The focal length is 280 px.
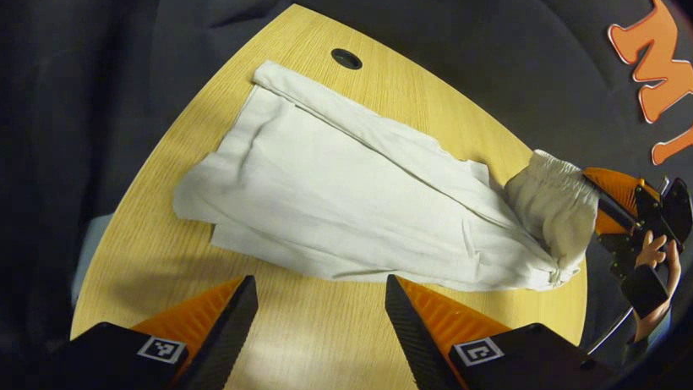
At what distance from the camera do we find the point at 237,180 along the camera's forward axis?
21.3cm

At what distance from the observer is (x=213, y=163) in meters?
0.206

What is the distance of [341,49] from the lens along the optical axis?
40.3 cm

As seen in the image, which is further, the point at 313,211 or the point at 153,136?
the point at 153,136

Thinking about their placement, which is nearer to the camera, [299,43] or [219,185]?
[219,185]

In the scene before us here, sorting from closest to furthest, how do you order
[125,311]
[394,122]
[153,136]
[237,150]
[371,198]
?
[125,311]
[237,150]
[371,198]
[394,122]
[153,136]

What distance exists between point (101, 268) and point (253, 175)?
0.530 feet

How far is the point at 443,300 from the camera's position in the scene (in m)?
0.120

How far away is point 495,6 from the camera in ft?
1.035

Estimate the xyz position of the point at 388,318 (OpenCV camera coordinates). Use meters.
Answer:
(0.043, 0.138, 0.239)

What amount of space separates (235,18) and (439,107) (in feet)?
1.351

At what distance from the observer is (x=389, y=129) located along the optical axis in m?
0.343

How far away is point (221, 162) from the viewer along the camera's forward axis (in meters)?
0.211

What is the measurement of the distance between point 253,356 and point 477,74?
2.144 ft

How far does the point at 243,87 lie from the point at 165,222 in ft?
0.631

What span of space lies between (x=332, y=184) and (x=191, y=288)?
0.171 meters

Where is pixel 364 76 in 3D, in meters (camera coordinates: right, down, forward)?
(0.033, -0.213, 0.394)

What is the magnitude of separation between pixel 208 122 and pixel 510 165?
597 millimetres

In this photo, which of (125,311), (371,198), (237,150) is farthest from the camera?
(371,198)

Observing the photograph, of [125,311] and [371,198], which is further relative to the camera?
[371,198]

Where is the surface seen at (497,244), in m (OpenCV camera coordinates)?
(0.224, 0.087, 0.352)

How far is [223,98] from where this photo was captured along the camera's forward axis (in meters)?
0.250

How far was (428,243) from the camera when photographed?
0.979 ft
